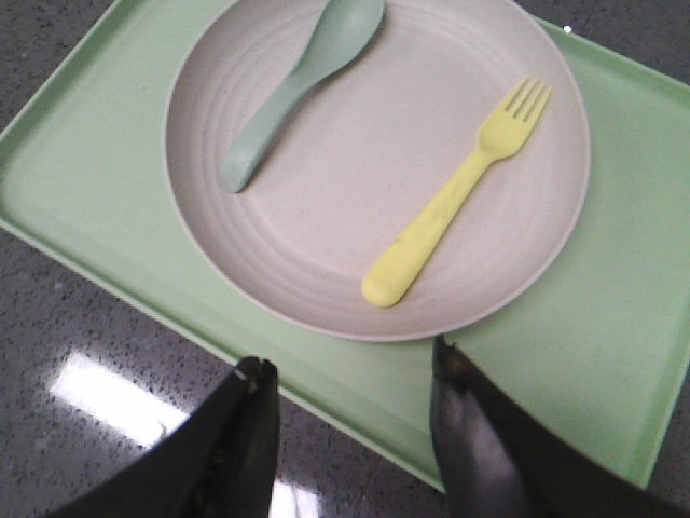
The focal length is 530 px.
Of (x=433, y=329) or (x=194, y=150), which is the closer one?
(x=433, y=329)

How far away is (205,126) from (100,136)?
0.214 ft

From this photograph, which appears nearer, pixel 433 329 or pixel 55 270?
pixel 433 329

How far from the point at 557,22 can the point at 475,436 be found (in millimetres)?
332

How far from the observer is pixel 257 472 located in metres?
0.095

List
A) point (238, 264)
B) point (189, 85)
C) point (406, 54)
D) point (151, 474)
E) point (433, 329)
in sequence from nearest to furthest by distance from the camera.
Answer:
point (151, 474), point (433, 329), point (238, 264), point (189, 85), point (406, 54)

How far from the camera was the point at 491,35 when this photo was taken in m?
0.319

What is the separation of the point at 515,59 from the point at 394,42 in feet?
0.241

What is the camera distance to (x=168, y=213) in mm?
297

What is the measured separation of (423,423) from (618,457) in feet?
0.313

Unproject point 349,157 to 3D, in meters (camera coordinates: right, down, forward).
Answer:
(0.005, -0.051, 0.305)

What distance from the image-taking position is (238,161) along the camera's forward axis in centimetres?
29.2

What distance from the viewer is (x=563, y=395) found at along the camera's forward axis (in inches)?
10.62

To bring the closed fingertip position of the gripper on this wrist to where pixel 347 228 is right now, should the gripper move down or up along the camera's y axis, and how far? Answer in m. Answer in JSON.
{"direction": "up", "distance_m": 0.042}

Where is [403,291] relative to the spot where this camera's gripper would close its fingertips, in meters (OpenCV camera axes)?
(0.029, -0.008, 0.159)

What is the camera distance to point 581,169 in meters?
0.276

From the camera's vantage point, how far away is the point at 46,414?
26.7 centimetres

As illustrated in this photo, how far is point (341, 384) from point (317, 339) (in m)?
0.026

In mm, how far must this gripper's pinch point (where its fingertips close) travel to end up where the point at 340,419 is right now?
156

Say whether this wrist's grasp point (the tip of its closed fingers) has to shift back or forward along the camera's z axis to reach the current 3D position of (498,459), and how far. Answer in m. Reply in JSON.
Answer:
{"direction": "back", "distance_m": 0.043}

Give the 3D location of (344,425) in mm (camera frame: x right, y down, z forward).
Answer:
(1, 86, 257)

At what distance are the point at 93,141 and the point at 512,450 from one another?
30.2cm

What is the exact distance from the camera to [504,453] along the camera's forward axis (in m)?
0.074

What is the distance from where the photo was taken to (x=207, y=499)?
0.219 ft

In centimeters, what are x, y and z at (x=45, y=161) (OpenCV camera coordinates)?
(-16.9, -4.8, 30.5)

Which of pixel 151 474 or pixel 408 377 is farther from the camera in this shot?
pixel 408 377

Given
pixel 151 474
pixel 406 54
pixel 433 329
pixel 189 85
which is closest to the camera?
pixel 151 474
